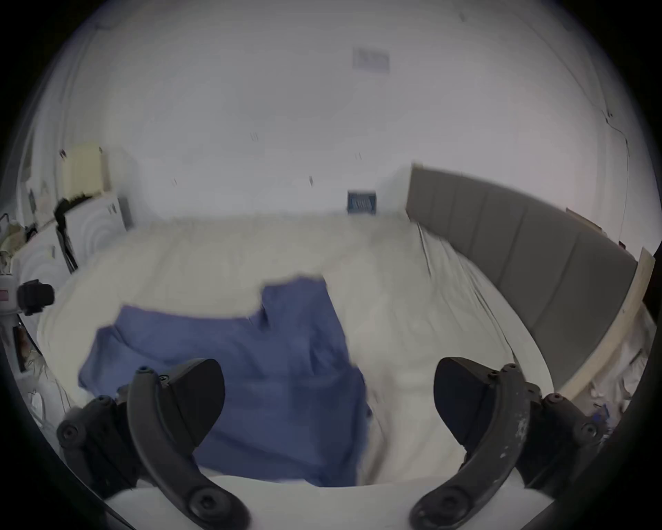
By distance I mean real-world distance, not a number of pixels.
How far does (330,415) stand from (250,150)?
1247 mm

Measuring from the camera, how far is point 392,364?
31.3cm

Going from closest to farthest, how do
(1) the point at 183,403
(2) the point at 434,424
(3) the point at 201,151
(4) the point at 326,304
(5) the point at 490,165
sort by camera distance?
(1) the point at 183,403, (2) the point at 434,424, (4) the point at 326,304, (3) the point at 201,151, (5) the point at 490,165

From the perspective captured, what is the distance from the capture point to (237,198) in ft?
3.592

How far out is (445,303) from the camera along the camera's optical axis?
438 mm

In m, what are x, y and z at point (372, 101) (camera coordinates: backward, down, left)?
(-0.848, -0.942, -0.239)

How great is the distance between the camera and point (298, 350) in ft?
1.065

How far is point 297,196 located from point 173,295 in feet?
2.919

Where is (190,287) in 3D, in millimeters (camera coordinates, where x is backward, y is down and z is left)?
(-459, 62, 396)

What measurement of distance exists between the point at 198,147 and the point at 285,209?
2.387 ft

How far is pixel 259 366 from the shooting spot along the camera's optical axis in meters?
0.297

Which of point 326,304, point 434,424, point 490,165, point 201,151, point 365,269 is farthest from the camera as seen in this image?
point 490,165

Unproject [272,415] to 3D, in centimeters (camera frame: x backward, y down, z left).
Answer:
(-22.5, 22.2, 8.7)

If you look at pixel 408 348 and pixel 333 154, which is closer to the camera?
pixel 408 348

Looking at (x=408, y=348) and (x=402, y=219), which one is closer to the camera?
(x=408, y=348)

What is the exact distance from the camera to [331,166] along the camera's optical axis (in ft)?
3.435

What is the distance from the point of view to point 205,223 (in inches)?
37.30

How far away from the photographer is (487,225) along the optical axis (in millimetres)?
452

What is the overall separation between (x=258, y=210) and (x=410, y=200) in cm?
91.6

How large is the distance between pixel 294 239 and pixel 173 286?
46.9cm

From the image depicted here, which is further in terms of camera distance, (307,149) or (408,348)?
(307,149)

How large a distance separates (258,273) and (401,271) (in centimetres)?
41.9

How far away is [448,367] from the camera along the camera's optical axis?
75 mm
